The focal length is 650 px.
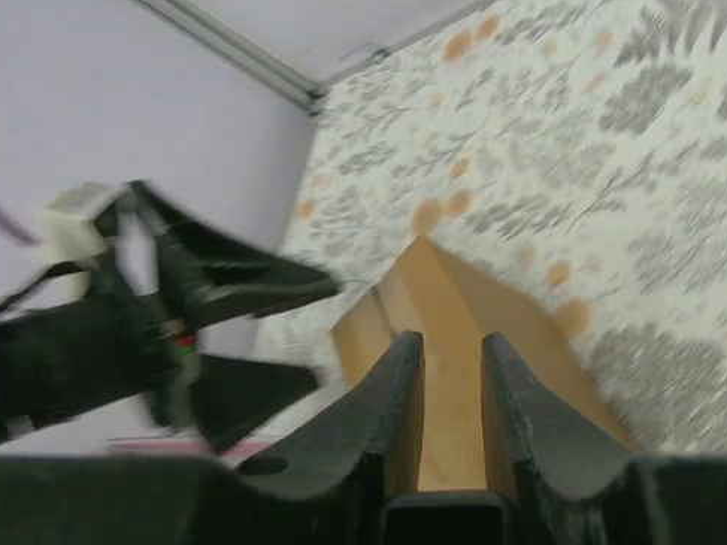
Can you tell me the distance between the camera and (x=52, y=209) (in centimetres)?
39.7

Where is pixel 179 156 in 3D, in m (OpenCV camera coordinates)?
(-0.222, -0.143, 0.830)

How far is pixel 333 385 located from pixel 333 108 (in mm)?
384

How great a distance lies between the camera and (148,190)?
36.6 cm

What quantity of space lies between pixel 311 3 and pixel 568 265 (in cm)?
50.1

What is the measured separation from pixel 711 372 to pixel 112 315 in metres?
0.323

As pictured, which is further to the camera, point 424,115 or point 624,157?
point 424,115

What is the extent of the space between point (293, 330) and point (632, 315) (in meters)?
0.397

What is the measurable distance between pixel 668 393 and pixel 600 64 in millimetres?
278

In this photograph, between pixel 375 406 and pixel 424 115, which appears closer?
pixel 375 406

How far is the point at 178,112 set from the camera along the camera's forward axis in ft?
2.742

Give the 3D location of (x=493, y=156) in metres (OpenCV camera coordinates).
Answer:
(0.115, -0.103, 0.560)

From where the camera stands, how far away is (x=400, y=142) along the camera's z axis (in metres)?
0.682

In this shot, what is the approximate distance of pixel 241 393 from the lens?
1.310ft

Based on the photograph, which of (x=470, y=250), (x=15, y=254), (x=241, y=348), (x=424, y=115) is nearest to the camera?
(x=470, y=250)

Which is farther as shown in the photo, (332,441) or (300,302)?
(300,302)

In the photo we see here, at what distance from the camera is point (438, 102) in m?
0.658

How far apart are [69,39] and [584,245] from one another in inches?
24.56

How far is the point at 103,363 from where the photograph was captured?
335mm

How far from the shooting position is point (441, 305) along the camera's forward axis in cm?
35.3

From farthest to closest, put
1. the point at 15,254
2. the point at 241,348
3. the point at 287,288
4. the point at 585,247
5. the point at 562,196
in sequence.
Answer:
the point at 241,348 → the point at 15,254 → the point at 562,196 → the point at 585,247 → the point at 287,288

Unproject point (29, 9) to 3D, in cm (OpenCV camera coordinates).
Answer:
(-35.4, -28.2, 74.1)

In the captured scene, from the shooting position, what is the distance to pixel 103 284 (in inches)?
14.25
